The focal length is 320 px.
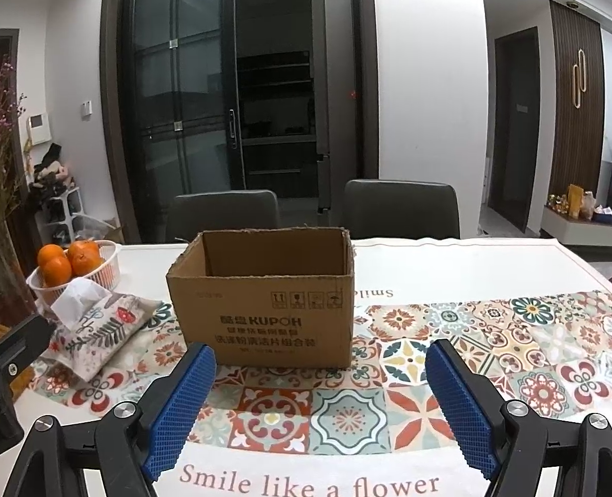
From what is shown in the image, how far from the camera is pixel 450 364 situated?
0.314 feet

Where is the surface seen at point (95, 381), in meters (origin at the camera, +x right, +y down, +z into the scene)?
(-0.328, 0.201, 0.376)

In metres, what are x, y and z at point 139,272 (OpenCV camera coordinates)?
(-0.416, 0.056, 0.708)

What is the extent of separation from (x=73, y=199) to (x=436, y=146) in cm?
217.9

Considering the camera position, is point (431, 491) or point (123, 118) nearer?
point (431, 491)

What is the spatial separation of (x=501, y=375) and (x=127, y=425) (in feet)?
1.469

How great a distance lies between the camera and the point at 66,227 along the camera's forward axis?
156.5cm

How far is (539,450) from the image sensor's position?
51mm

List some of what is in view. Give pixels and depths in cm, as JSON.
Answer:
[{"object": "open brown cardboard box", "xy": [266, 304], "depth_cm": 36.2}]

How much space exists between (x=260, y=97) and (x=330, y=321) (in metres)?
3.433

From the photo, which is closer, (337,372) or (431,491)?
(431,491)

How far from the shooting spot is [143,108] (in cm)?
156.1

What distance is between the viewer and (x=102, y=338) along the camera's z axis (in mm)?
408

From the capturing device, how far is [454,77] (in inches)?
50.29

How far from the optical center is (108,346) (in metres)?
0.411

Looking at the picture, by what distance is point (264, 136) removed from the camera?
3400 millimetres

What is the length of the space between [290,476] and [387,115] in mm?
1496

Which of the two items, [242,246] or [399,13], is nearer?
[242,246]
